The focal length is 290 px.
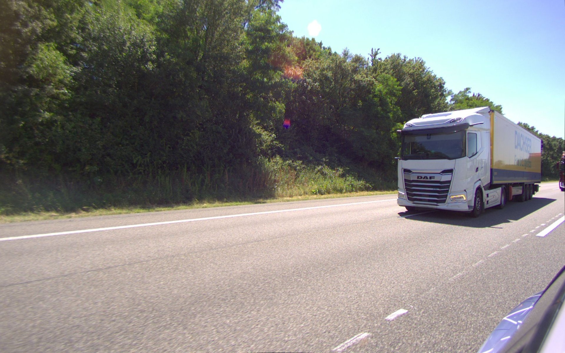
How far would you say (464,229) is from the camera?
7828 millimetres

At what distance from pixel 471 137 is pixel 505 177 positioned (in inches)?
168

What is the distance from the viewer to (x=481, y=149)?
10.5 meters

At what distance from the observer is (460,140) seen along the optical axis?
475 inches

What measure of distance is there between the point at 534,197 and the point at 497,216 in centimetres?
1195

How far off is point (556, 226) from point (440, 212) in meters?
3.17

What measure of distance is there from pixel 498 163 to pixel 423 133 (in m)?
3.62

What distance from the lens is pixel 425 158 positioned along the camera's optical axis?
10.6 meters

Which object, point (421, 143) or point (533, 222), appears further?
point (421, 143)

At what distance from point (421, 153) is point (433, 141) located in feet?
6.10

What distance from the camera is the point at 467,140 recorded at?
9925 mm

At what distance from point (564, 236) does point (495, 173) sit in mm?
5306

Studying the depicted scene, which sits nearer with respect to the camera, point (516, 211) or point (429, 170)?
point (429, 170)

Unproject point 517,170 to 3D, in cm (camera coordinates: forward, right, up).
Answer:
(1432, 1173, 13)

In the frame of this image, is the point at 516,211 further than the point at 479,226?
Yes

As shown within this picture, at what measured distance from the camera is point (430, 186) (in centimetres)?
1049

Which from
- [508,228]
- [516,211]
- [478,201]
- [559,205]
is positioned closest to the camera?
[508,228]

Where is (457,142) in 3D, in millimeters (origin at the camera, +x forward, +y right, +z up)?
(12006, 7355, 1228)

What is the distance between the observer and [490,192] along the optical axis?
11414 millimetres

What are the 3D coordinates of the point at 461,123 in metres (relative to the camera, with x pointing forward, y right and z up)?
(9.91, 6.20, 1.60)

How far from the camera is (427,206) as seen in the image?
34.6 feet

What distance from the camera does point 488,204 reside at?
1103 centimetres

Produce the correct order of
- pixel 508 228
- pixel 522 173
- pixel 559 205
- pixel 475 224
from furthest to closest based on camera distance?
pixel 522 173
pixel 559 205
pixel 475 224
pixel 508 228
